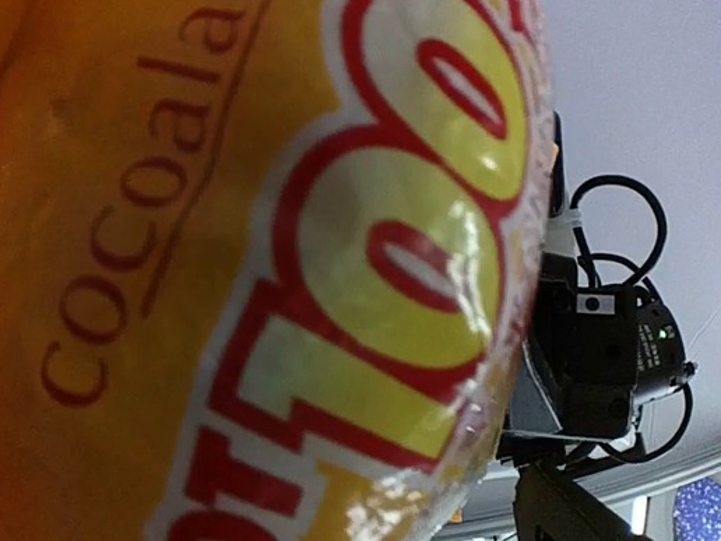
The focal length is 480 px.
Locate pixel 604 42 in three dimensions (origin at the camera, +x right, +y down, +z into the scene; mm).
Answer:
(337, -301, 538)

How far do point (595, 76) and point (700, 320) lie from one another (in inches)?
15.35

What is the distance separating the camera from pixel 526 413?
0.161m

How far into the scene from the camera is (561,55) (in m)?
0.550

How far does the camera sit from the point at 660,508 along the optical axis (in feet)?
10.563

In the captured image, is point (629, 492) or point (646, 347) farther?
point (629, 492)

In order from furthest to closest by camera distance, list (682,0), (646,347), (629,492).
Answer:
1. (629,492)
2. (682,0)
3. (646,347)

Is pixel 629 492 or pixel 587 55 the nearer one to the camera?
pixel 587 55

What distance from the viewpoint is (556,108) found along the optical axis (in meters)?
0.564

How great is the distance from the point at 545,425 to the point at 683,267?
0.585 metres

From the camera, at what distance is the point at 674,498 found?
2.918m

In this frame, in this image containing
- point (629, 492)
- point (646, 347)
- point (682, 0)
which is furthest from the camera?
point (629, 492)

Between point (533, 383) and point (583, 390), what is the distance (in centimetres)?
2.7

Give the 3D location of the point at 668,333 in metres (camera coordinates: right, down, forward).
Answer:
(0.168, 0.035, 0.222)

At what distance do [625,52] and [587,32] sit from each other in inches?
2.37

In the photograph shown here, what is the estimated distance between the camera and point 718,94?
20.47 inches

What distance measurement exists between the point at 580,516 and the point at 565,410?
0.099m

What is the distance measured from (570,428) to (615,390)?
23 mm

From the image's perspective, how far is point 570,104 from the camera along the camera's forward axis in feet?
1.836

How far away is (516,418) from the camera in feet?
0.535

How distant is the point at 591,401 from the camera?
0.162 m

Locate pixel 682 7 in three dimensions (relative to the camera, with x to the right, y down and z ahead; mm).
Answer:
(473, -365, 504)
